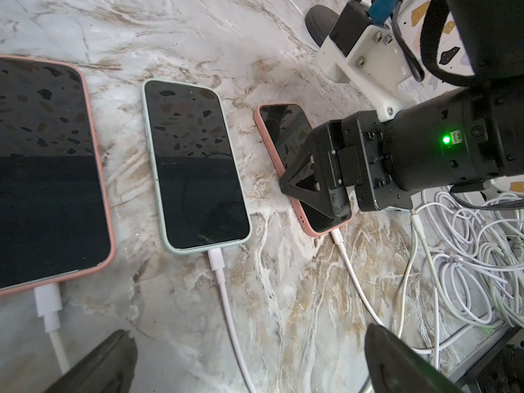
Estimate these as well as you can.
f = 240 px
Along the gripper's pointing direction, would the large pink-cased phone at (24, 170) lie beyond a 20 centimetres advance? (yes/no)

No

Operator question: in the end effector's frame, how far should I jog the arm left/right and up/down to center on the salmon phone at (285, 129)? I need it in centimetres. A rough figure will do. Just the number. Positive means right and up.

4, 4

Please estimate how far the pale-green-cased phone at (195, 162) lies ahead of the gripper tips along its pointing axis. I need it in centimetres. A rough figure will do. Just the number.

13

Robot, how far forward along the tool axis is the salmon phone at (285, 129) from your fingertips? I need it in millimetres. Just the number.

211

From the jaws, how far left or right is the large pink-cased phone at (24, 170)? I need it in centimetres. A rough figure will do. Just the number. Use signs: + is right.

-14

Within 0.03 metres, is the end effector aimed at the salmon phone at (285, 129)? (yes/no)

No

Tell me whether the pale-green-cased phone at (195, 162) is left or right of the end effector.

left

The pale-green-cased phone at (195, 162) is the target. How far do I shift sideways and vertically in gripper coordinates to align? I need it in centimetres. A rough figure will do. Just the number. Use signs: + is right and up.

-5, 3

